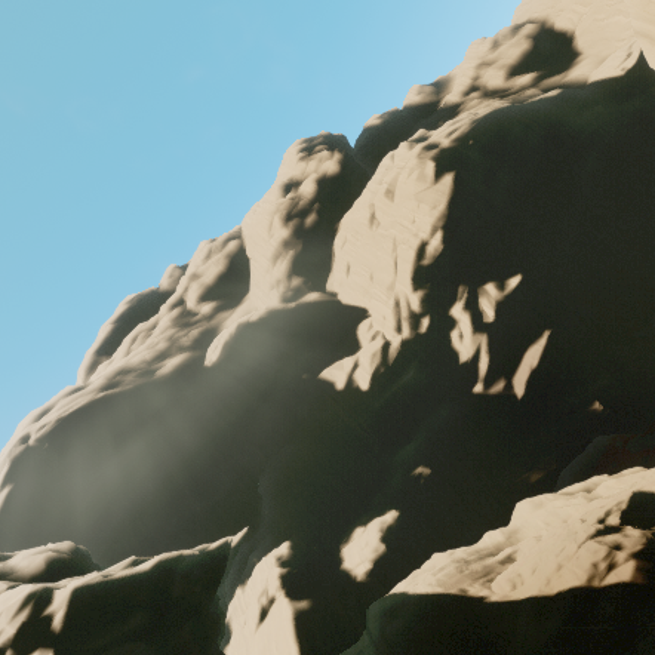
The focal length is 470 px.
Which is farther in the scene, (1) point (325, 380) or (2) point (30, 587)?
(1) point (325, 380)

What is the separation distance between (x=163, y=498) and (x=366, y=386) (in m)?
30.4

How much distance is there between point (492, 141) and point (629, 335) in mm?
25960

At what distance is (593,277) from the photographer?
4793 centimetres

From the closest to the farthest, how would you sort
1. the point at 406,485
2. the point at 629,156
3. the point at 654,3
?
1. the point at 654,3
2. the point at 406,485
3. the point at 629,156

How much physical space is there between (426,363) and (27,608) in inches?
1745

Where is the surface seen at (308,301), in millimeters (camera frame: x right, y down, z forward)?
(-2594, -4048, 66975)

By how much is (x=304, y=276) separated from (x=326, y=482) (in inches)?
1231

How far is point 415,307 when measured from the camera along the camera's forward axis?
53230mm

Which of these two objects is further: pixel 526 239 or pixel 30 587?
pixel 526 239

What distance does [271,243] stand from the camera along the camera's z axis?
74.2 meters

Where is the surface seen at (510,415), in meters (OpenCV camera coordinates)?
(17.36, 8.01, 46.27)

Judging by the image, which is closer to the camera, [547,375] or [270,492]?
[547,375]

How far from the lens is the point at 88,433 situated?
6621cm

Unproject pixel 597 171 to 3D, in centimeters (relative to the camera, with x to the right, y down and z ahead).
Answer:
(3142, -1834, 5305)

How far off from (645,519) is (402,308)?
121 feet

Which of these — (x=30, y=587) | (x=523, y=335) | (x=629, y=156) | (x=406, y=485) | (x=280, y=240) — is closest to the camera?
(x=30, y=587)

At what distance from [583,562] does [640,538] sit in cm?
200

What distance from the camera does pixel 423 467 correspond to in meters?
45.5

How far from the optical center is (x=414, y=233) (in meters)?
52.7

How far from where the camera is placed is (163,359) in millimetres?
77237

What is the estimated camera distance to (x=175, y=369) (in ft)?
234

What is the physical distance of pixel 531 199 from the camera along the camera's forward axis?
173ft
